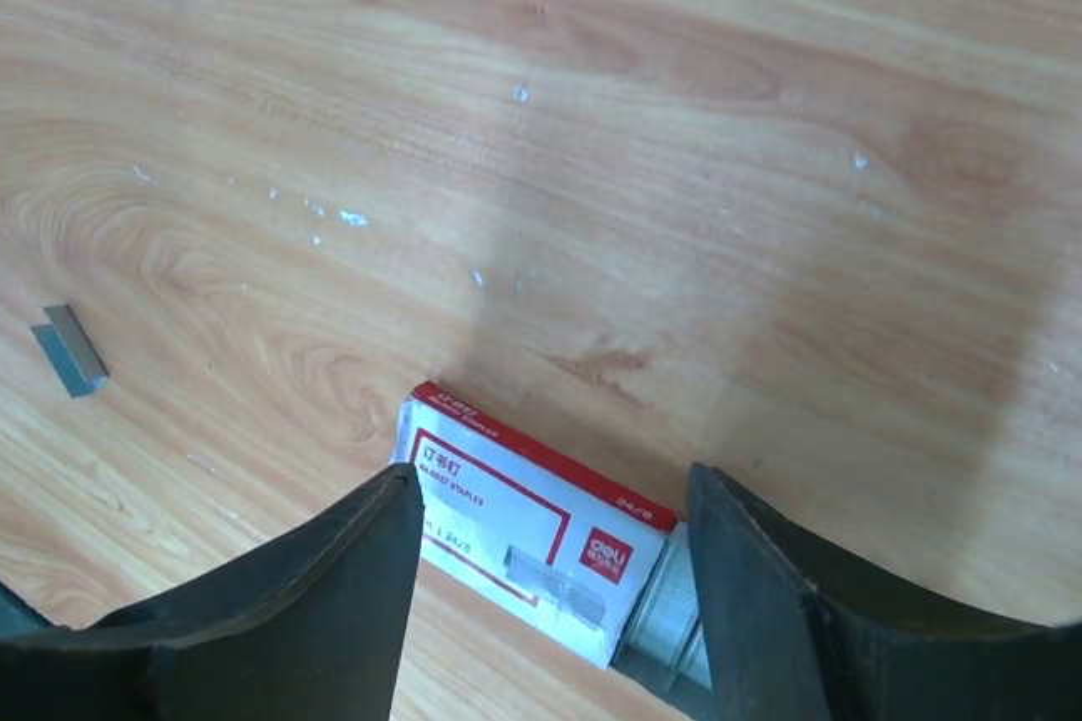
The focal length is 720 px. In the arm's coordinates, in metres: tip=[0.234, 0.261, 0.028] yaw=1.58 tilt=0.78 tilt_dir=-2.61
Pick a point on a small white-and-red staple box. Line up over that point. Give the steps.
Small white-and-red staple box: pixel (539, 511)
Where the gripper would land: (571, 468)
Offset right in the picture ≈ -0.006 m
Offset up in the picture ≈ -0.010 m
Picture right, in the arm's axes = (cos(yaw), sin(yaw)) = (cos(1.58), sin(1.58)) = (-0.009, 1.000)
Picture up, in the arm's axes = (-sin(yaw), cos(yaw)) = (-1.000, -0.009)
Move = offset right × picture right + offset up × picture up = -0.006 × (-0.009, 1.000) + (-0.010) × (-1.000, -0.009) = (0.010, -0.006) m
Goal = tip + move = (0.234, 0.261) + (0.010, -0.006) = (0.244, 0.255) m
Distance to move = √(0.010² + (-0.006)²) = 0.012 m
Lined up already (within 0.02 m)? 0.012 < 0.02, so yes
